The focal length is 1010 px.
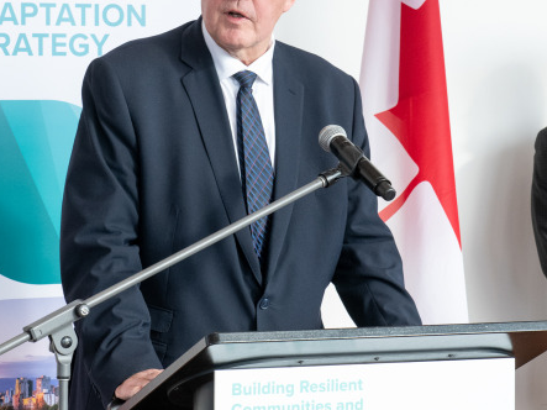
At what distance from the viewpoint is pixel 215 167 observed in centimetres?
210

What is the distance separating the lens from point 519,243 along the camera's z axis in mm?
4271

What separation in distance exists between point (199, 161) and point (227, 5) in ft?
1.13

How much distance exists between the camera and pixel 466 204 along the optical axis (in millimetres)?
4187

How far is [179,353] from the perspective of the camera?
2.07m

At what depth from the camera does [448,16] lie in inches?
161

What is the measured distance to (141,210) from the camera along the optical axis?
211 cm

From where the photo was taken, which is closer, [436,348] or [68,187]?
[436,348]

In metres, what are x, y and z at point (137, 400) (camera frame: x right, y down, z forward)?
(-0.20, 0.29, 1.52)

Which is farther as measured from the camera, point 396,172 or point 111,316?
point 396,172

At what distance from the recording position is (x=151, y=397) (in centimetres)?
152

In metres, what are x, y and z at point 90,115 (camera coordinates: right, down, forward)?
(-0.39, -0.19, 2.14)

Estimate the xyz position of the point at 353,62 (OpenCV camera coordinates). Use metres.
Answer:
(0.32, -0.56, 3.99)

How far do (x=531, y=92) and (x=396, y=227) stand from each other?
1020 millimetres

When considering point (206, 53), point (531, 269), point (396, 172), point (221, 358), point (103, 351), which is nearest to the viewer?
point (221, 358)

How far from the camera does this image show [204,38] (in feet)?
7.38

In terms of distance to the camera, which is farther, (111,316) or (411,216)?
(411,216)

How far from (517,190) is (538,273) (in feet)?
1.18

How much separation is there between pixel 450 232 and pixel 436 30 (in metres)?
0.72

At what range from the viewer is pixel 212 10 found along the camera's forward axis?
2181 millimetres

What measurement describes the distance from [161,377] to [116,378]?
1.27ft

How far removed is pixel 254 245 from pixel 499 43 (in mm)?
2408

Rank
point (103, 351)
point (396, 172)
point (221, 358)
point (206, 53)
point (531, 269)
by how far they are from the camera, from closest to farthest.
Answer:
point (221, 358)
point (103, 351)
point (206, 53)
point (396, 172)
point (531, 269)
